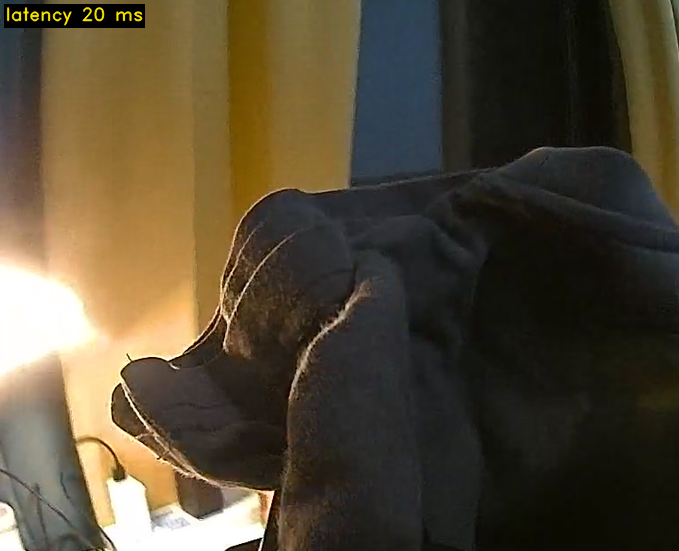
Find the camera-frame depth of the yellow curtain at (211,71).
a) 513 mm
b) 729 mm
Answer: a
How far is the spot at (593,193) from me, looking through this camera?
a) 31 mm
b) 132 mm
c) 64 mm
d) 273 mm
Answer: b
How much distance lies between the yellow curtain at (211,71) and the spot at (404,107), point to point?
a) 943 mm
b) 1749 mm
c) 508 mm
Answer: c
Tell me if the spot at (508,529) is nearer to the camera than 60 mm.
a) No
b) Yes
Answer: a
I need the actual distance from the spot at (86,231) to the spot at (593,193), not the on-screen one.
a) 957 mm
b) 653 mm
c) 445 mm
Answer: c
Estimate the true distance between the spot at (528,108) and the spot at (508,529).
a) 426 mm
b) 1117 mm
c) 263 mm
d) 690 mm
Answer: b
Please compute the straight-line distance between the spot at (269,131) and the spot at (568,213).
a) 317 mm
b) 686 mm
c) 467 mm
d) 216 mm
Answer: c
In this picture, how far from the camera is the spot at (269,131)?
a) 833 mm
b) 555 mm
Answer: b
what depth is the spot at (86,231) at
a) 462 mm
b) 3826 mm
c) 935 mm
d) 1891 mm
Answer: a
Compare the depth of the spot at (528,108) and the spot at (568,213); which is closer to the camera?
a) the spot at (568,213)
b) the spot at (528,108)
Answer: a
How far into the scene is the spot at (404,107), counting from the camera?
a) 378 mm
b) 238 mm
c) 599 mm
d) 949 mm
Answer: d
